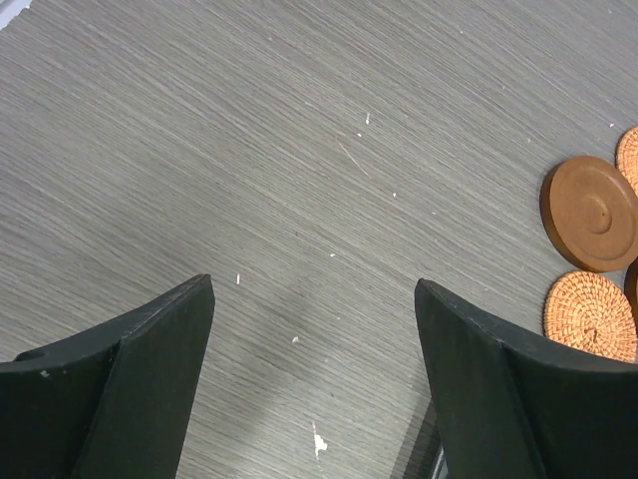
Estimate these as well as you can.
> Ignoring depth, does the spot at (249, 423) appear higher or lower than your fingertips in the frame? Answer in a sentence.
In the frame, the spot at (249, 423) appears lower than the fingertips.
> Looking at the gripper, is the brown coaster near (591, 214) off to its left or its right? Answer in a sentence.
In the photo, the brown coaster near (591, 214) is found to the right of the gripper.
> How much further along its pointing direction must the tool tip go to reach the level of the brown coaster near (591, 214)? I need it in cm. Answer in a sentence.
Only counting the approach direction, the brown coaster near (591, 214) is forward of the fingertip plane by 16.4 cm.
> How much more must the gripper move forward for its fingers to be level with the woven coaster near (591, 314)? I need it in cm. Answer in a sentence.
The remaining forward travel before the fingers are even with the woven coaster near (591, 314) is 8.1 cm.
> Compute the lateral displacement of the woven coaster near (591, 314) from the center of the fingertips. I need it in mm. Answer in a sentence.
Measured left/right from the fingertips, the woven coaster near (591, 314) sits 235 mm right.
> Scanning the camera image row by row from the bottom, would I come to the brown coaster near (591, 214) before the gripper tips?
No.
